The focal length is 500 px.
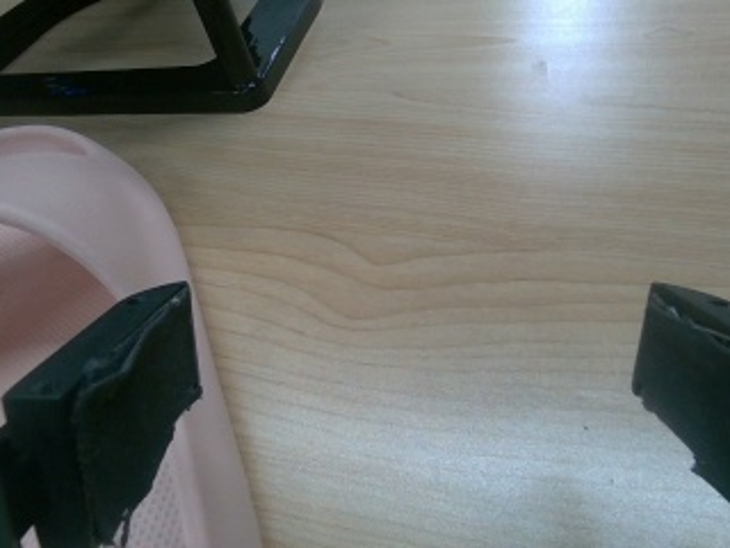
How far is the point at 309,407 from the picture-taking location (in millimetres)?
163

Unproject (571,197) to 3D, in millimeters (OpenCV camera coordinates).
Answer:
(82, -30, 196)

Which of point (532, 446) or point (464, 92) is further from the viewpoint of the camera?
point (464, 92)

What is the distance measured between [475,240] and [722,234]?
0.284 feet

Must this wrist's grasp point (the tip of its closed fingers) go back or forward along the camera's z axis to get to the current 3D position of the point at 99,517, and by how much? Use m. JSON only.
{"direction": "back", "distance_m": 0.048}

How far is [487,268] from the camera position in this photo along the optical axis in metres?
0.183

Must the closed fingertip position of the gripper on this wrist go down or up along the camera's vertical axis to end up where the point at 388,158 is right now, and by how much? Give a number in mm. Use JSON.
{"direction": "up", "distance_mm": 59}

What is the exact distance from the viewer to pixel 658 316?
0.084m

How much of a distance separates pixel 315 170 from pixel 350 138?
0.084 ft

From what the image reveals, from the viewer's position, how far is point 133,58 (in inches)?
13.09

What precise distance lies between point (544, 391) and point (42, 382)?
134mm

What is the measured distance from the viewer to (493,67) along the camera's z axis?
0.839ft

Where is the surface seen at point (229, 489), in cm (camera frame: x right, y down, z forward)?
(-4.0, 6.4, 14.8)

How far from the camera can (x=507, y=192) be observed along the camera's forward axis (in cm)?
20.3

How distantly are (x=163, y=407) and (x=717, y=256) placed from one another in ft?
0.592

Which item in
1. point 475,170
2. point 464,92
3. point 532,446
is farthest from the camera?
point 464,92

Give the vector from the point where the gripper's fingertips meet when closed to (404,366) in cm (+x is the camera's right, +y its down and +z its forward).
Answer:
(0.3, 2.4, 5.3)

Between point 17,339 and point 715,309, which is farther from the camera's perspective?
point 17,339

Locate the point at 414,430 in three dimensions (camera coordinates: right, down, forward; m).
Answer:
(0.015, 0.048, 0.153)

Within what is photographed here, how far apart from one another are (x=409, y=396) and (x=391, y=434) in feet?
0.045

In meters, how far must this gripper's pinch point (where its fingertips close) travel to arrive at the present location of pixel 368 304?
0.071

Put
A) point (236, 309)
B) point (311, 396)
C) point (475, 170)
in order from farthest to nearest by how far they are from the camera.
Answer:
point (475, 170), point (236, 309), point (311, 396)

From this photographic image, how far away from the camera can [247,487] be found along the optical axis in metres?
0.151

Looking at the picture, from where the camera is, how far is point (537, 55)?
0.255 m

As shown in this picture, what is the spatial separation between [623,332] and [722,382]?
0.307 feet

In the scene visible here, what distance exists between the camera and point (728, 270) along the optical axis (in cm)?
16.5

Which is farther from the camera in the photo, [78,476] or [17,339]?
[17,339]
